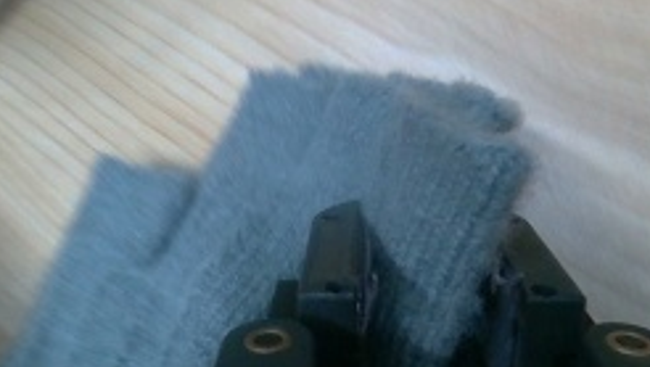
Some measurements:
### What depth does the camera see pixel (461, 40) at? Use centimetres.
Approximately 14.4 centimetres.

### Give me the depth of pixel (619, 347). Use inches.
Roughly 2.6 inches.

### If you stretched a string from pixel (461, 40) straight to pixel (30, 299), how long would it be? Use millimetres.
It comes to 125 millimetres.

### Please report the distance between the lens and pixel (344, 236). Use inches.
3.5 inches or so.

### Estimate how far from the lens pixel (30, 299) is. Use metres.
About 0.145 metres.

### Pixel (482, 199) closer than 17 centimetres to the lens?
Yes.

